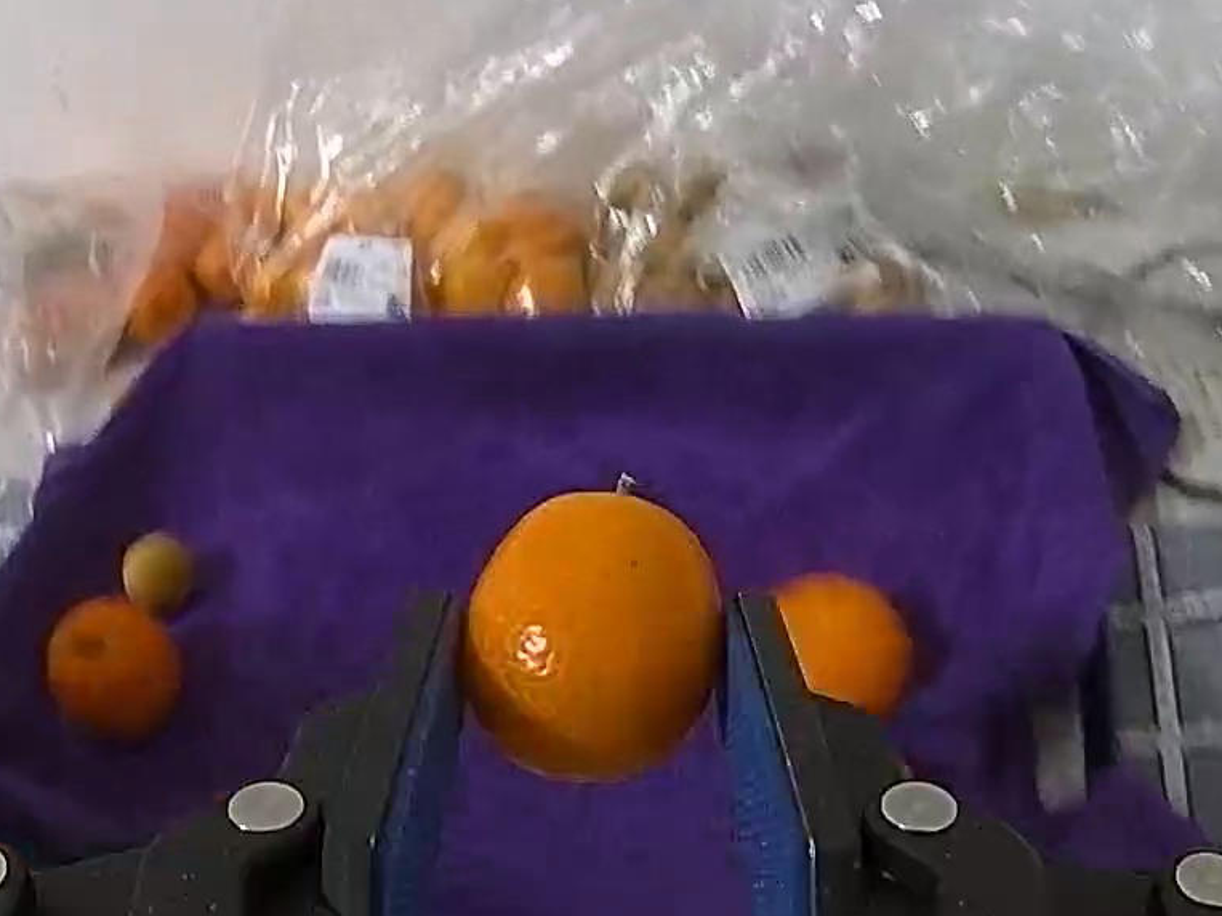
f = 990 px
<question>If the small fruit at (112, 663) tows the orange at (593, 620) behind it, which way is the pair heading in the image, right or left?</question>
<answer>left</answer>
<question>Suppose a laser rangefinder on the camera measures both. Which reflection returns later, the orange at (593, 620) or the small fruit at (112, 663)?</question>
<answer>the small fruit</answer>
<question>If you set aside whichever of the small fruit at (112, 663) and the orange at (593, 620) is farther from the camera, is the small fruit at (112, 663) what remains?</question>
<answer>no</answer>
